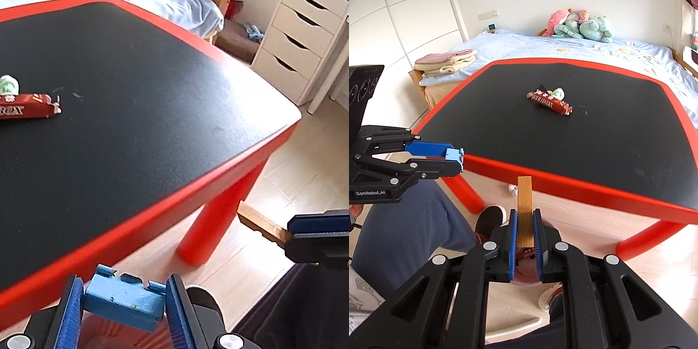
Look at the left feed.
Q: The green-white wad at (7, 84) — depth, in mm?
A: It's 279 mm away.
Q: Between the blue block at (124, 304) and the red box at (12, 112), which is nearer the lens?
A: That would be the blue block.
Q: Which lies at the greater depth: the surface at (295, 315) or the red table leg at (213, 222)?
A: The red table leg at (213, 222) is the farther one.
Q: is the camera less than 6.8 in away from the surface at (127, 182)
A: no
